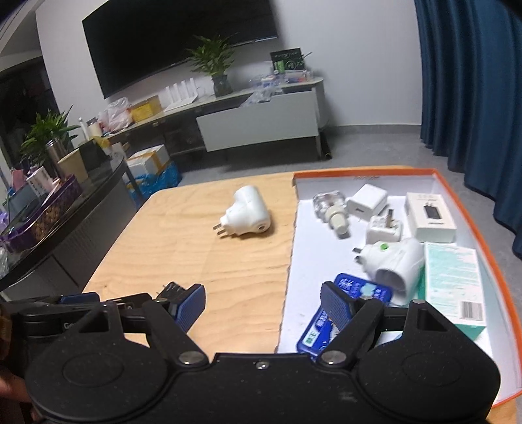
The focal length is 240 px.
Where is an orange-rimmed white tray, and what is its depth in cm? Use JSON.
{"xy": [319, 255], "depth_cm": 28.8}
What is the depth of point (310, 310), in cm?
23.5
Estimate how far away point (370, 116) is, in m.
1.432
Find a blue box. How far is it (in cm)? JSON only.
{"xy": [321, 330], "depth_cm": 18.2}
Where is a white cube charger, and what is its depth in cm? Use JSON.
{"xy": [370, 199], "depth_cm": 30.6}
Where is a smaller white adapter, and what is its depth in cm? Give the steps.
Pixel: (249, 215)
Opposite edges: (238, 189), (243, 233)
Size in pixels = √((243 - 238)² + (233 - 189)²) = 44 px
Physical size ≈ 6.1 cm
Distance = focal length · physical size / size in pixels = 240 · 6.1 / 44 = 33.3 cm
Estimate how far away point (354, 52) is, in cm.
113.7
